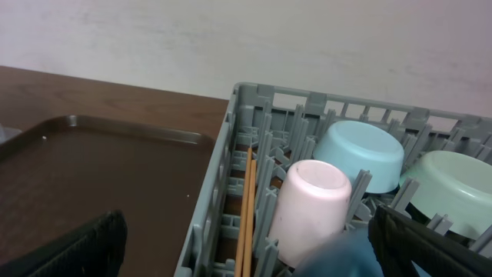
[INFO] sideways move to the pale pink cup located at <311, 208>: 2 in to the right
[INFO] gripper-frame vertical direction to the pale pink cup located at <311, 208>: down
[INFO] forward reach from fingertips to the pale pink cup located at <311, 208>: 4 in
